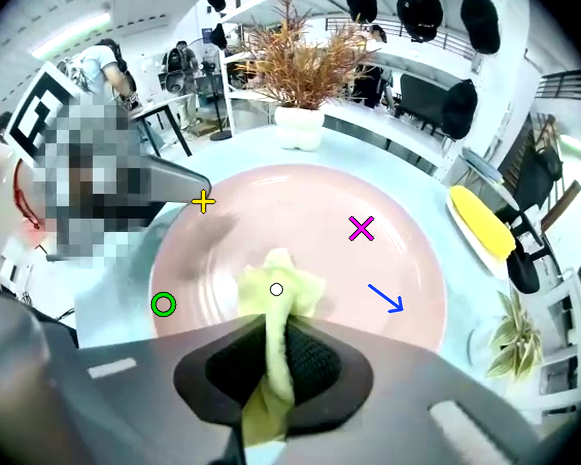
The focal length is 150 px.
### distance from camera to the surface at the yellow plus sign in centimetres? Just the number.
14.9

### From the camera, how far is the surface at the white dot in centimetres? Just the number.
10.0

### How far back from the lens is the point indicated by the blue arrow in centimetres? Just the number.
11.2

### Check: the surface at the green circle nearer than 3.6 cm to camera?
no

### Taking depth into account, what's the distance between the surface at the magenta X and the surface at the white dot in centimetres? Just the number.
12.0

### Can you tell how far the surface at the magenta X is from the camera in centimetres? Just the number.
16.9

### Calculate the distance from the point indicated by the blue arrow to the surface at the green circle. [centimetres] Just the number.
19.4

